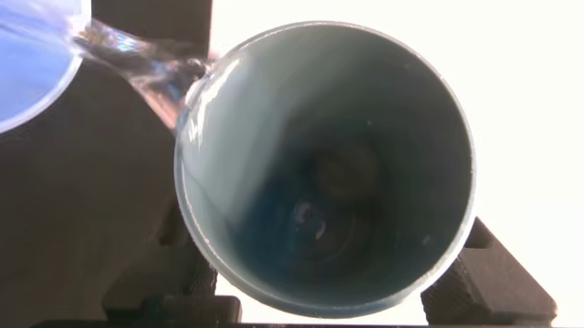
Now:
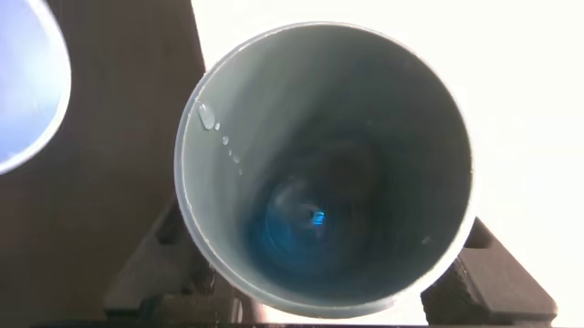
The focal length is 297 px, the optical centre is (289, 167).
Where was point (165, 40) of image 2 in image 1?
[176, 13]
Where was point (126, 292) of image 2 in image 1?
on the gripper
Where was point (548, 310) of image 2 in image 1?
on the gripper
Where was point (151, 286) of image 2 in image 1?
on the gripper
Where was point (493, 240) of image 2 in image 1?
on the gripper
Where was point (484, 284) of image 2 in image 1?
on the gripper
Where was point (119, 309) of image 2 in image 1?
on the gripper
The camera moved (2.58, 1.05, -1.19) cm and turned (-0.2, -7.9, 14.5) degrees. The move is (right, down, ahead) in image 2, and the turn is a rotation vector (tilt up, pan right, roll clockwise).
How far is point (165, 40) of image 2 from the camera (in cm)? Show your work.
Match in image 1: (176, 13)
Lens distortion: small
With the camera's turn undone = (176, 13) rotated by (0.2, 7.9, -14.5) degrees = (187, 46)
Disparity in x = 187 - 165 = 22 px
Pixels from centre = 187 - 289 = -102 px
Depth = (focal length * move right - pixels from centre * move ahead) / disparity = (297 * 2.58 - (-102) * (-1.19)) / 22 = (766.26 - 121.38) / 22 = 644.88 / 22 = 29.3 cm
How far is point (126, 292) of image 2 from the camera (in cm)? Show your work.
Match in image 1: it moves with the camera, so can't triangulate
Depth by eye ~ 6.8 cm
